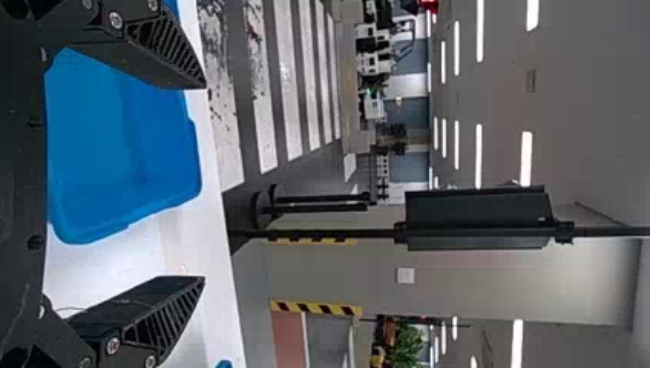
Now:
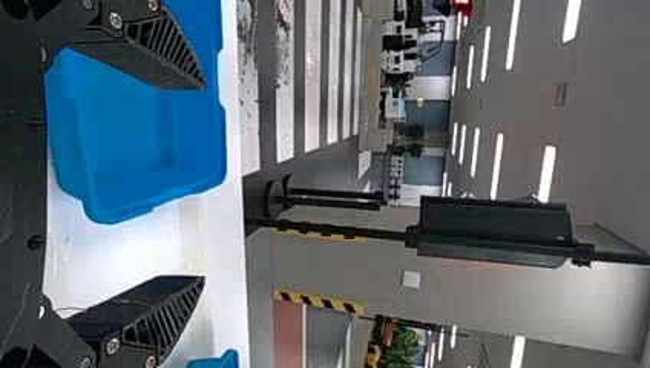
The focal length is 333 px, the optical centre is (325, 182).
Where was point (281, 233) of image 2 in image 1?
[272, 243]
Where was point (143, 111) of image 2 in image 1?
[111, 131]
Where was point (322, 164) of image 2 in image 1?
[307, 171]
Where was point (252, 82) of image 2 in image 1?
[228, 95]
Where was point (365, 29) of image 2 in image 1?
[337, 35]
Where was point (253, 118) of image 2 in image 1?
[233, 131]
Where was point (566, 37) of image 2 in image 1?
[529, 26]
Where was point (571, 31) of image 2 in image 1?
[533, 20]
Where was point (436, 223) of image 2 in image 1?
[422, 217]
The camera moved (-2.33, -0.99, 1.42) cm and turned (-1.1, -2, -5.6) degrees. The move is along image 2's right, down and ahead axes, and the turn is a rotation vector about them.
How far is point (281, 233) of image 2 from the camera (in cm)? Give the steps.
Same point in image 1: (272, 243)
Lens distortion: small
Without the rotation = (272, 243) rotated by (1.1, 2, 5.6) degrees = (279, 231)
Parallax in x = 279 − 281 = -2 px, too small to triangulate
Depth ≈ 276.5 cm
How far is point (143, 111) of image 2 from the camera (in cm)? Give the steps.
Same point in image 1: (111, 131)
Lens distortion: small
Without the rotation = (111, 131) rotated by (1.1, 2, 5.6) degrees = (132, 106)
Parallax in x = 132 − 143 = -11 px
Pixels from centre = 132 − 325 = -193 px
Depth = (focal length × move right − pixels from centre × move ahead) ÷ parallax = (333 × (-2.33) − (-193) × 1.42) ÷ (-11) = (-775.89 − (-274.06)) ÷ (-11) = -501.83 ÷ (-11) = 45.6 cm
